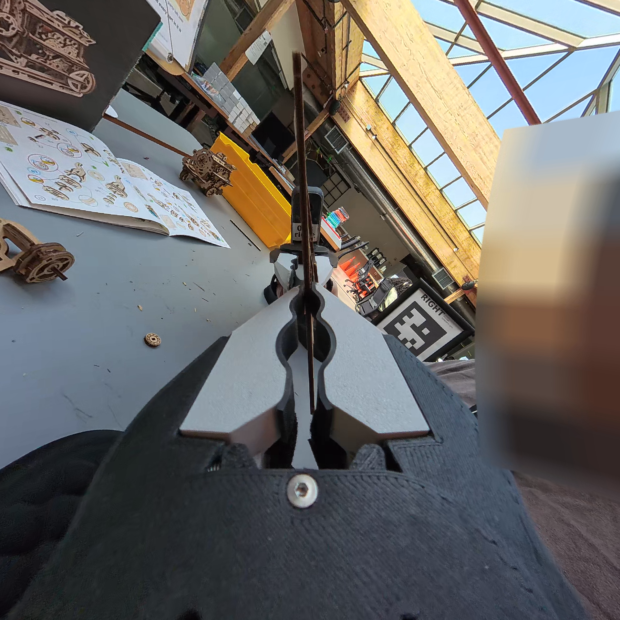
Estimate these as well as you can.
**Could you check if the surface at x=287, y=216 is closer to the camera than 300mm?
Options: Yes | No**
No

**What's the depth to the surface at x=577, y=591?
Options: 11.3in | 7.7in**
7.7in

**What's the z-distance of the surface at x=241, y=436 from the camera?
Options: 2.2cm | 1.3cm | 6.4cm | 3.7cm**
6.4cm

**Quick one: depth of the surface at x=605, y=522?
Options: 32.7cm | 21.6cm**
21.6cm

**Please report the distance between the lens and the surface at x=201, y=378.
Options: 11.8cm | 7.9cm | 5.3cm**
7.9cm

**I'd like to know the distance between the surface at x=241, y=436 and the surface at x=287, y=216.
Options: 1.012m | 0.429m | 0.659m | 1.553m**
0.659m

